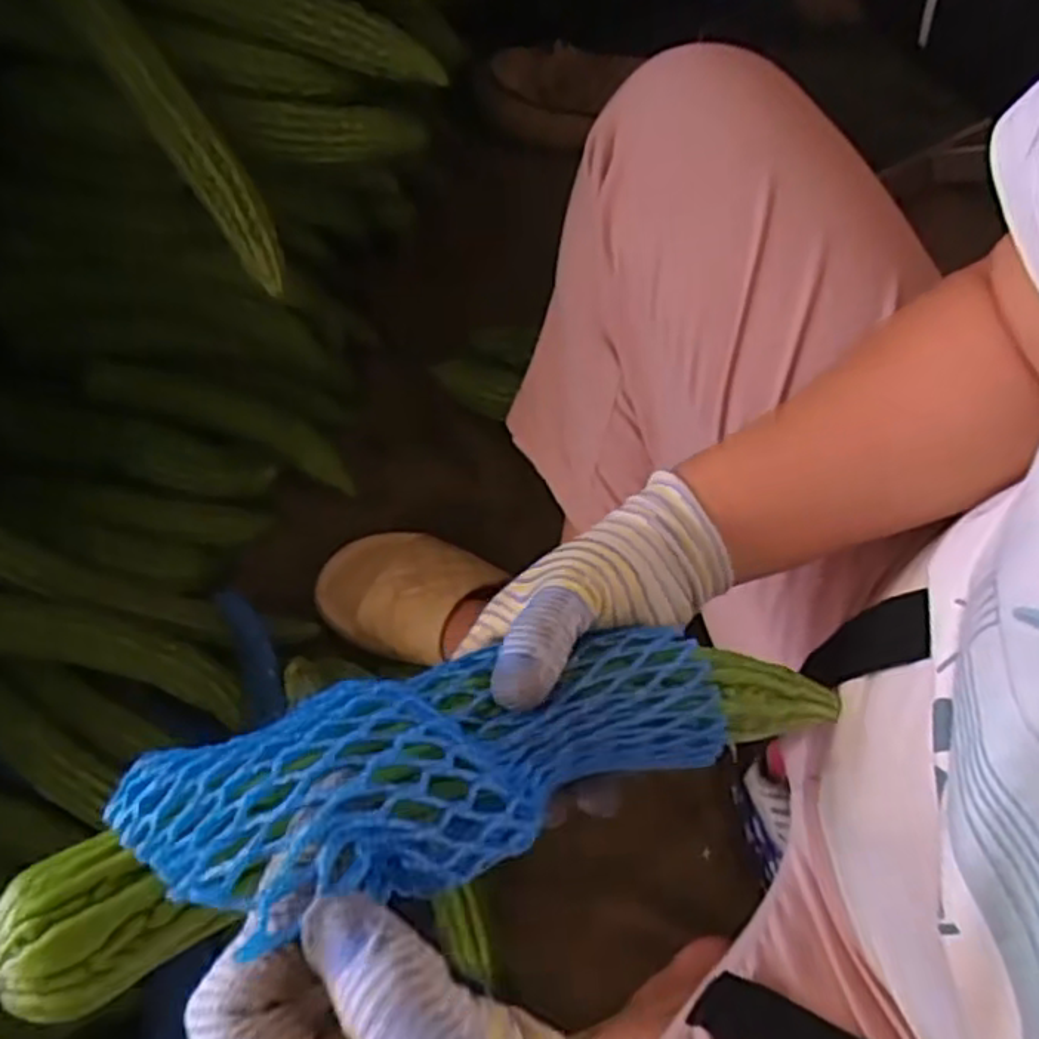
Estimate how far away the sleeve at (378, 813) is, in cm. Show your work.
Endpoints: (150, 870), (711, 667)
True size ≈ 20.6 cm
Size in pixels = √((711 − 150)² + (870 − 667)²) = 597 px
Focal length ≈ 870 px
Depth = focal length × true size / size in pixels = 870 × 20.6 / 597 = 30.0 cm
